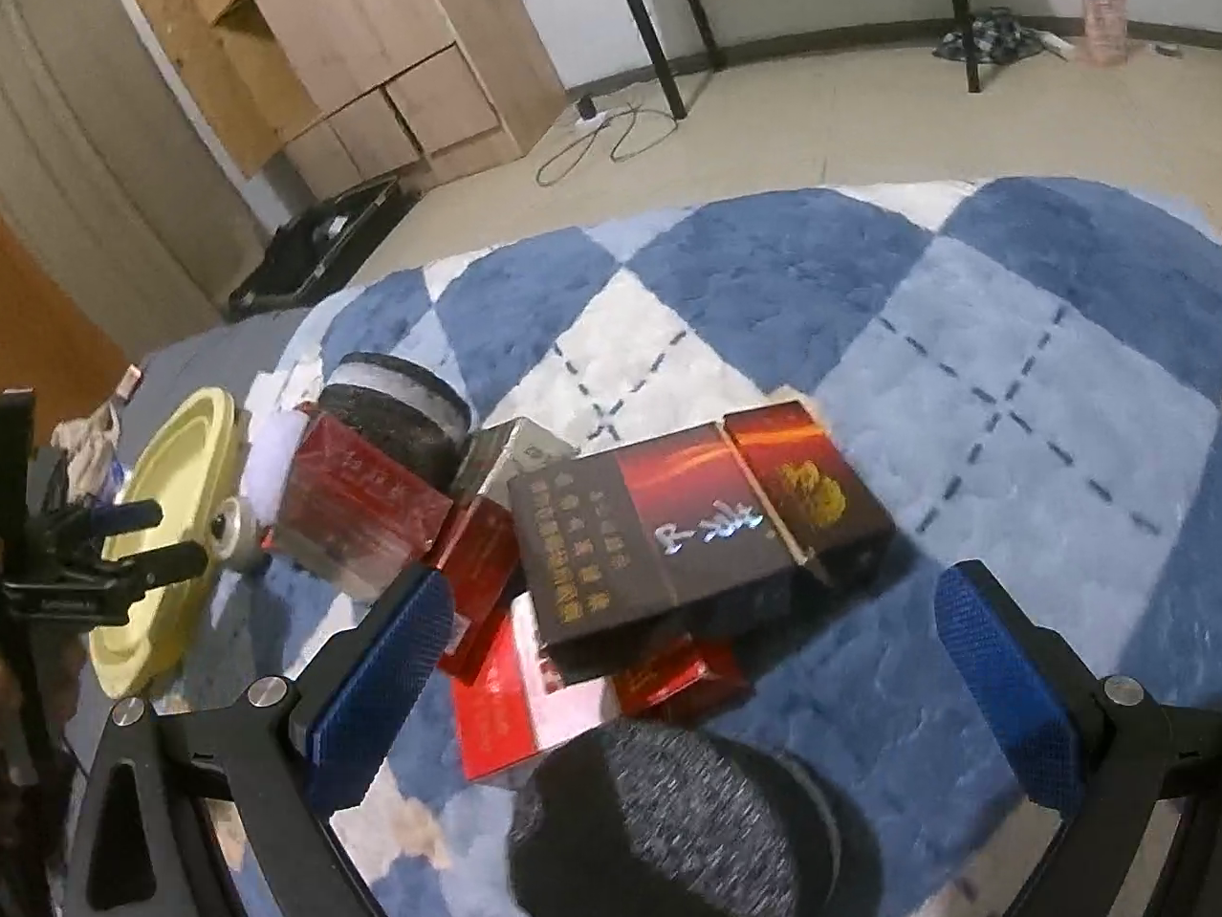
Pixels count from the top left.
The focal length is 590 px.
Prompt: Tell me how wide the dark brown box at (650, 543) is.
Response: 6.2 cm.

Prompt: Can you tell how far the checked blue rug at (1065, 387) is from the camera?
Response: 17.1 cm.

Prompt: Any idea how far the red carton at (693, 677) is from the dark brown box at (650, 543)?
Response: 3.8 cm.

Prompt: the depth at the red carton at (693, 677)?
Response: 14.2 cm.

